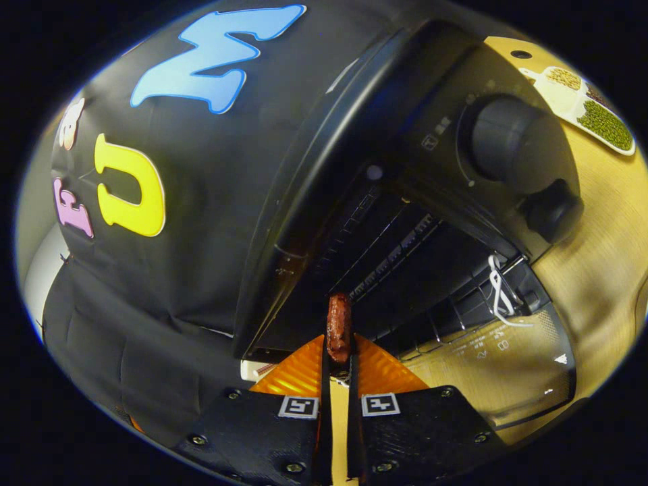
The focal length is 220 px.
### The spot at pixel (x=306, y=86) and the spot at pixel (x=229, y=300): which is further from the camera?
spot at pixel (x=229, y=300)

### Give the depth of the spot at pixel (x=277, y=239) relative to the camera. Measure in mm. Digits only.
83

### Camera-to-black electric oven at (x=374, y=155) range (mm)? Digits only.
58

